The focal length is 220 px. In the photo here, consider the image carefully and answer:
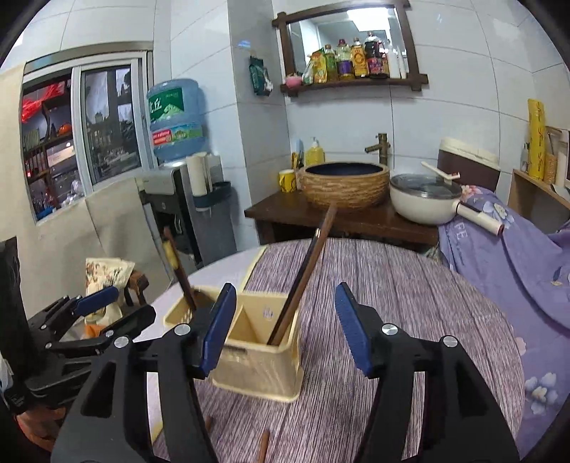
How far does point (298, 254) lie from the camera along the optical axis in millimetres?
571

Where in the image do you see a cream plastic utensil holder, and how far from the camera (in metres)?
(256, 352), 0.175 metres

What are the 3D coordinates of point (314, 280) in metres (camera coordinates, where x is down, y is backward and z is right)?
(0.113, -0.477, 0.067)

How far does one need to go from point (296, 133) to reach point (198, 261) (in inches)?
34.19

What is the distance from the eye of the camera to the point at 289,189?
1.148 meters

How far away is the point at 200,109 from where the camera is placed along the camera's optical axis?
35.83 inches

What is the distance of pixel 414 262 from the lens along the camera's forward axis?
0.475 metres

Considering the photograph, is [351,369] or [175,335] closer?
[175,335]

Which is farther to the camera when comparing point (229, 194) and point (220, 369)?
point (229, 194)

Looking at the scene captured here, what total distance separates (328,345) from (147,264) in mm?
1111

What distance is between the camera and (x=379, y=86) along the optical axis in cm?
82.8

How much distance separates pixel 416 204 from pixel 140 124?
132.6 centimetres

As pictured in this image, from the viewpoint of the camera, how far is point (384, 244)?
1.873ft

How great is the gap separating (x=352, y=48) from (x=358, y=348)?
1.154 m

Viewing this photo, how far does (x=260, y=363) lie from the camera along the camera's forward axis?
0.605 feet

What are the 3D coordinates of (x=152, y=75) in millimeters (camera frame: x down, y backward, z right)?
(-868, -834, -745)

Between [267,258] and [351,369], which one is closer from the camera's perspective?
[351,369]

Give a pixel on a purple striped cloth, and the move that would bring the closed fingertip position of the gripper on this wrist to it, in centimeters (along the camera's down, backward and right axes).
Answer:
(392, 302), offset (10.7, -24.7, 21.0)

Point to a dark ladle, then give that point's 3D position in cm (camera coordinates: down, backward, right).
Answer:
(185, 281), at (6.2, -23.9, -11.9)

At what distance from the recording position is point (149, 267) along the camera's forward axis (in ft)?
3.482
